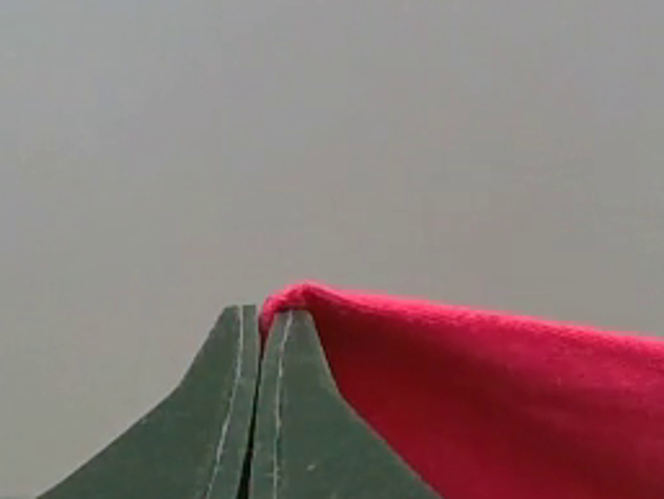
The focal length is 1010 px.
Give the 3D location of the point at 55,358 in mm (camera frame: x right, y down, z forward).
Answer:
(-211, 82, 773)

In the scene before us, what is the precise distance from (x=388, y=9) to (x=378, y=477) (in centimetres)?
63.7

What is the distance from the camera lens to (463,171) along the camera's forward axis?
75.3cm

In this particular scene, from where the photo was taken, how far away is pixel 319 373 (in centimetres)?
11.5

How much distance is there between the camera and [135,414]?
80.3 centimetres

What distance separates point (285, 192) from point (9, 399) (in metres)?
0.270

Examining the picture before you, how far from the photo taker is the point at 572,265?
2.620 ft

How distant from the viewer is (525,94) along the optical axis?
734 millimetres

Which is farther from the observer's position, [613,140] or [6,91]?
[613,140]

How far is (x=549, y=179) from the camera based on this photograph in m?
0.765

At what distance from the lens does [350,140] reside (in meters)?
0.731

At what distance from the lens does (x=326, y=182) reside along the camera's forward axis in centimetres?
74.2

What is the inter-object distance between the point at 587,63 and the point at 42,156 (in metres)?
0.395

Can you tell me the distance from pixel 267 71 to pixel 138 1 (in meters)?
0.100

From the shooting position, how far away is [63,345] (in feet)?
2.524

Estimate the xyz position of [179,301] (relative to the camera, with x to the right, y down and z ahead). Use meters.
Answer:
(-0.116, 0.038, 0.767)

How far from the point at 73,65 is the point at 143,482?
25.02 inches

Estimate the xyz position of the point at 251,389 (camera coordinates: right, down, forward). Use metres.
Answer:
(-0.009, 0.015, 0.109)

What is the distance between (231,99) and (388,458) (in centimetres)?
63.2
